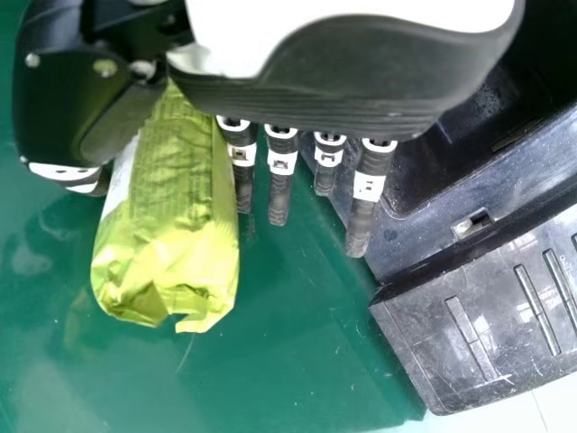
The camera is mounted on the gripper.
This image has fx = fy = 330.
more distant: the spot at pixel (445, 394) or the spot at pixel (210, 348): The spot at pixel (445, 394).
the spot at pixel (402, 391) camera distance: 19.4 centimetres.
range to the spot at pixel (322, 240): 21.8 centimetres.
